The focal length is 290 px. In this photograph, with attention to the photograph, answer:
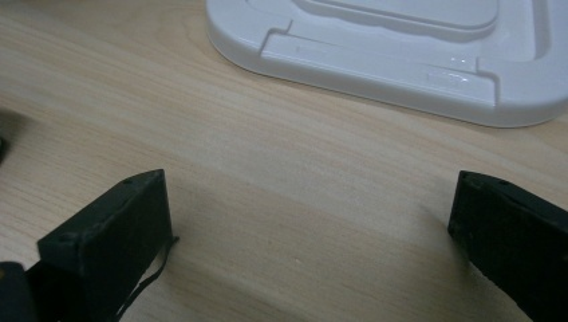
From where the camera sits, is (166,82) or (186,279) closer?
(186,279)

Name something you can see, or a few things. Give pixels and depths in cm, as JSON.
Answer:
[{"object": "white lid", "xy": [402, 46], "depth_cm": 13.6}]

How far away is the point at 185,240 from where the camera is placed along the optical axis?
0.096 meters

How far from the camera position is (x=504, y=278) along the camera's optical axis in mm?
69

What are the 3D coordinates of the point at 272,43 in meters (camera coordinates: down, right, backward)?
(-0.051, -0.005, -0.126)

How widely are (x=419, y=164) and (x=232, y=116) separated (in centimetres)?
7.5

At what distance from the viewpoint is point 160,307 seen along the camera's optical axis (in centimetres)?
8.7

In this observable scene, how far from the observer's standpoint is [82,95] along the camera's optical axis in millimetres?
124

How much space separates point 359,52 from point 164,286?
115 millimetres

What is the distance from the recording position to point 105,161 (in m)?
0.110

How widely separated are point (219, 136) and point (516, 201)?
9.4cm

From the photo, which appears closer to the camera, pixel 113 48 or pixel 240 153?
pixel 240 153

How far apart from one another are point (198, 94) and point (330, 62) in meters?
0.057

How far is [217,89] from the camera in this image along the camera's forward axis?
12.5 cm

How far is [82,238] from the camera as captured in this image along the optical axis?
52mm

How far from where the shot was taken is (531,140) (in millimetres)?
113

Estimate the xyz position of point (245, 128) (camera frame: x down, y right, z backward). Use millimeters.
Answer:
(-13, -15, -116)

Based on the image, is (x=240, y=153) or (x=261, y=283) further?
(x=240, y=153)
